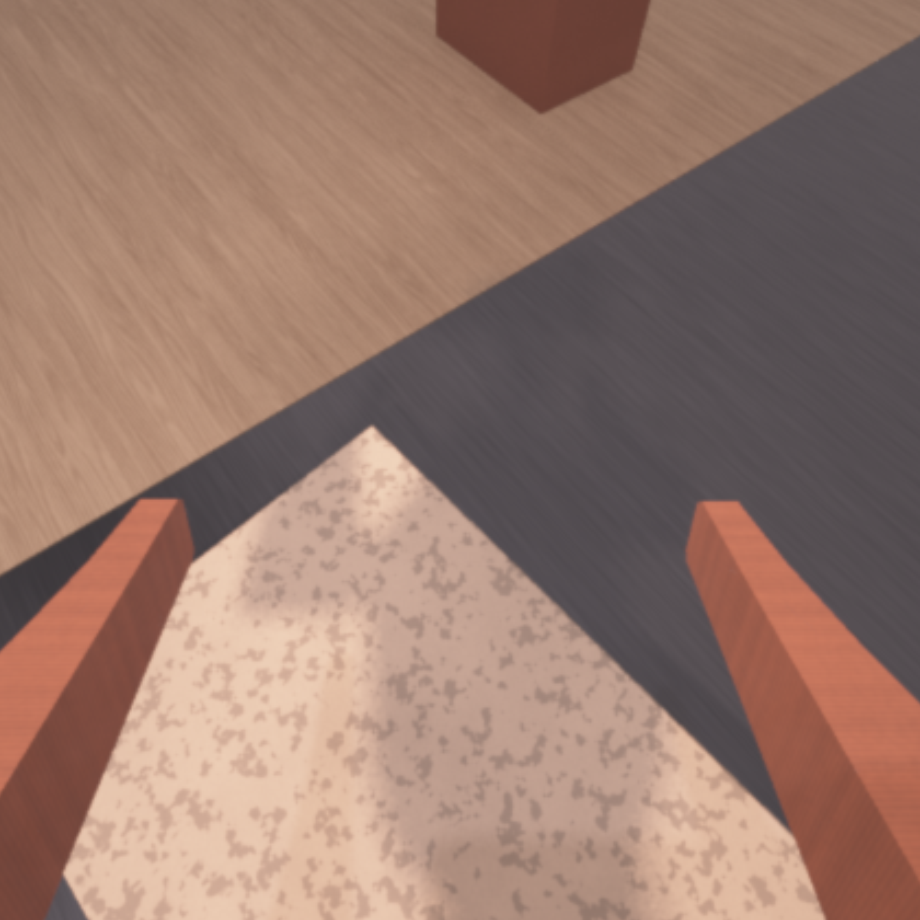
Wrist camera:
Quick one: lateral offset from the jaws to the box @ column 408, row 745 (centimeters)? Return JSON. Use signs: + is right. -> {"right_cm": -1.0}
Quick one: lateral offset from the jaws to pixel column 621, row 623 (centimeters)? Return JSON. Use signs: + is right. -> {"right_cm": 6.1}
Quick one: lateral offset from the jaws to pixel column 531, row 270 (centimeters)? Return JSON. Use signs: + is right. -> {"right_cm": 4.1}
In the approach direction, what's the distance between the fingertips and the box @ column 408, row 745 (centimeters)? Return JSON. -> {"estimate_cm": 2.8}
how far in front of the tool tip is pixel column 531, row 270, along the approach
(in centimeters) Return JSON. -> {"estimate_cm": 23.8}
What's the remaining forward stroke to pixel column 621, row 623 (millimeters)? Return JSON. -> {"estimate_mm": 90}
